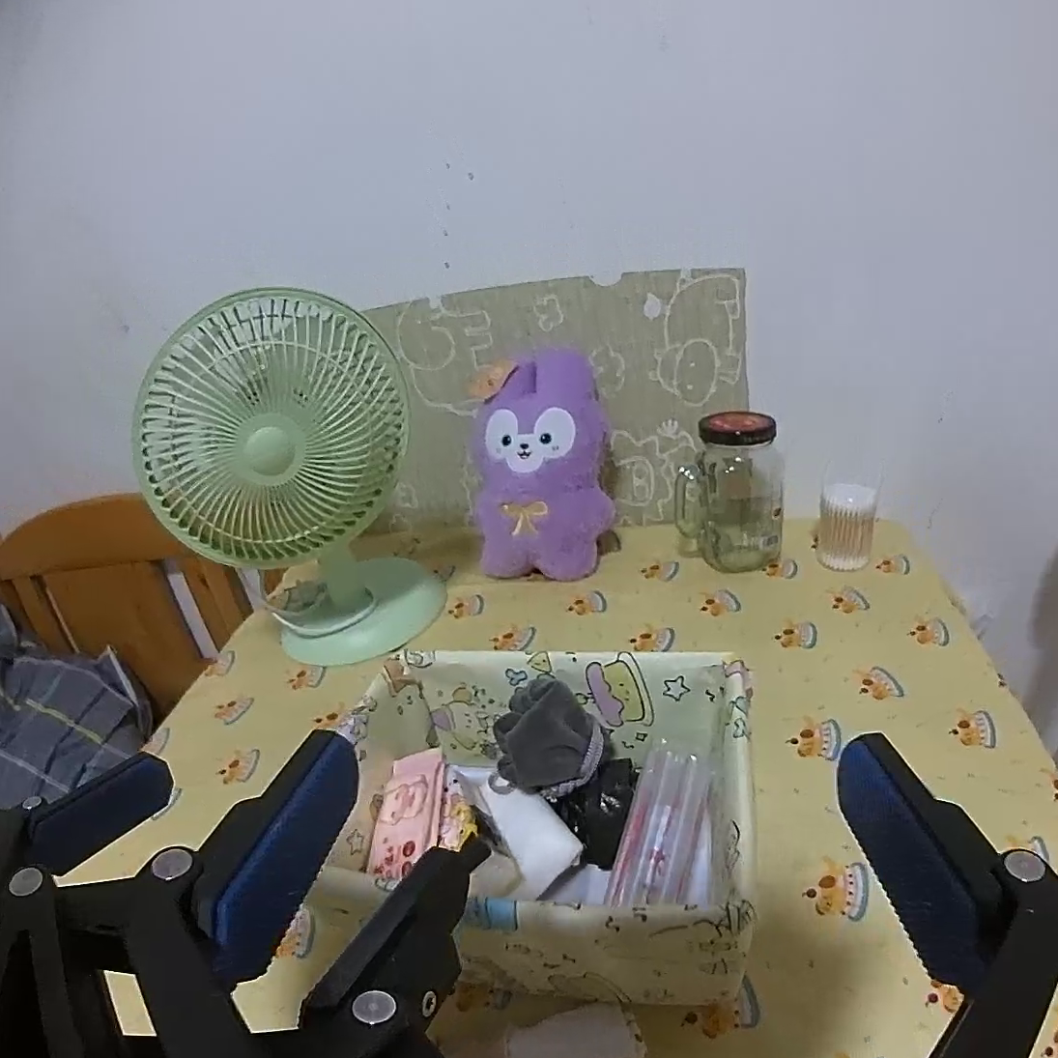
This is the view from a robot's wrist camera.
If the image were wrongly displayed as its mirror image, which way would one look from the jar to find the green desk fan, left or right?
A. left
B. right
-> B
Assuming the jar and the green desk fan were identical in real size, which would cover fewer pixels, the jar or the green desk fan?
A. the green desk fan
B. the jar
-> B
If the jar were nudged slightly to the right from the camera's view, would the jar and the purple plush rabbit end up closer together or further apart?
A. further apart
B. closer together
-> A
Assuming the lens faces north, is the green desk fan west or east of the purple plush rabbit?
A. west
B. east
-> A
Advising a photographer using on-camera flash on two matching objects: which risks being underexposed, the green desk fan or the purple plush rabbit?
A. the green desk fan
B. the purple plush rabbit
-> B
